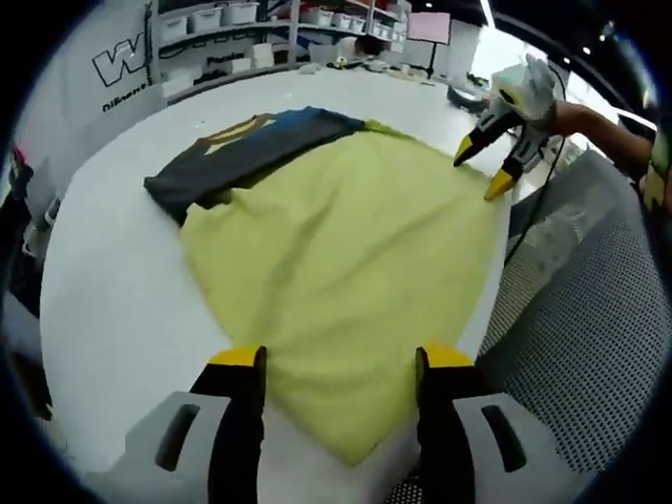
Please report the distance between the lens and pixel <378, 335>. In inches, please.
Approx. 5 in.
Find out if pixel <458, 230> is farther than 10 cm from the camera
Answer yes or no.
Yes.
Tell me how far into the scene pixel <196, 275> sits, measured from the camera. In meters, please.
Approx. 0.15 m.
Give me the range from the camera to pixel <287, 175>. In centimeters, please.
Approx. 23 cm.
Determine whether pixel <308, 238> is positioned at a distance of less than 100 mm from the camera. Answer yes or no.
No.
